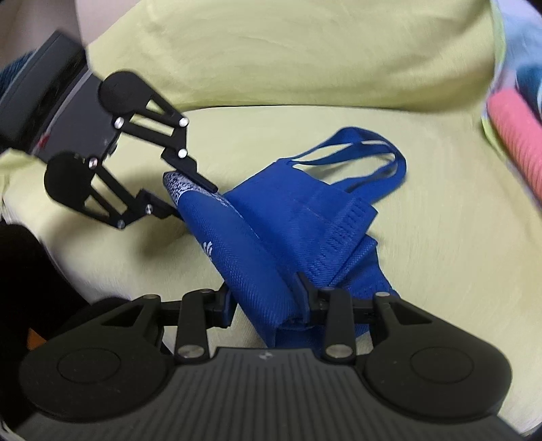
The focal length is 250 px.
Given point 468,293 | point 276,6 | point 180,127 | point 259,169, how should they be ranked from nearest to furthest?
point 468,293, point 180,127, point 259,169, point 276,6

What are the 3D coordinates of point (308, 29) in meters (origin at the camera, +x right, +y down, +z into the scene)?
(0.096, -0.428, 0.447)

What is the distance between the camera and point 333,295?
94mm

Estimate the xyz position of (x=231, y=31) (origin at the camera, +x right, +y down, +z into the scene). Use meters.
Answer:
(-0.087, -0.486, 0.517)

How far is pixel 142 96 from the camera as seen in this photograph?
0.594 ft

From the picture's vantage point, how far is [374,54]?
0.42 meters

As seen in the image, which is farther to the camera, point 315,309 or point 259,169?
point 259,169

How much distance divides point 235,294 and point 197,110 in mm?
757

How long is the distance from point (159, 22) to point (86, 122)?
714mm

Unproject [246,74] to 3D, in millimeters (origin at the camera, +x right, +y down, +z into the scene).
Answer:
(-49, -377, 578)

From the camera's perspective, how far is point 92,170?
170 millimetres

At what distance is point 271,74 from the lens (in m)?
0.55

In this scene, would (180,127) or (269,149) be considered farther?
(269,149)

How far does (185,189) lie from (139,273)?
0.10 m

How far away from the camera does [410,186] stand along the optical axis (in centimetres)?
25.2

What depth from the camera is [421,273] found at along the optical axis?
0.17 meters

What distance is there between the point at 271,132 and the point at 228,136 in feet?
0.27

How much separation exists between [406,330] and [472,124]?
616 mm

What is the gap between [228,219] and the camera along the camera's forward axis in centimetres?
16.9

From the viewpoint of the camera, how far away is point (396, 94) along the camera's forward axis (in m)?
0.46

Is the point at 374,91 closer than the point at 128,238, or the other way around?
the point at 128,238

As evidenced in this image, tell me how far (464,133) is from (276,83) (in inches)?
18.10

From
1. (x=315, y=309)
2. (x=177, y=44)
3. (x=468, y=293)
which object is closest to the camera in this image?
(x=315, y=309)
